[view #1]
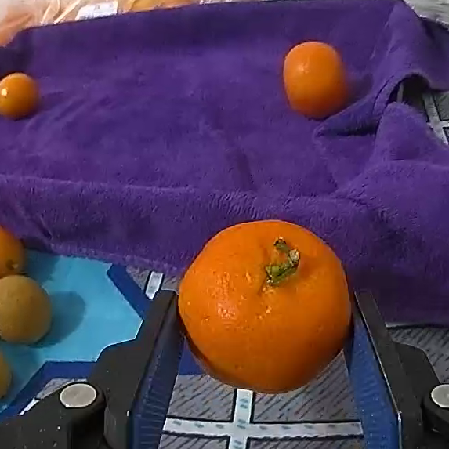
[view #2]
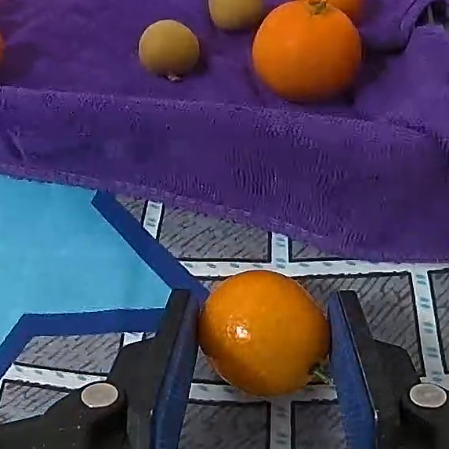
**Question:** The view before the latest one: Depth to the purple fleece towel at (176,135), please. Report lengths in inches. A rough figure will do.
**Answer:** I'd say 10 in.

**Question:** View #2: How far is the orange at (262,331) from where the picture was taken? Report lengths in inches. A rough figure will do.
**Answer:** That's 4 in.

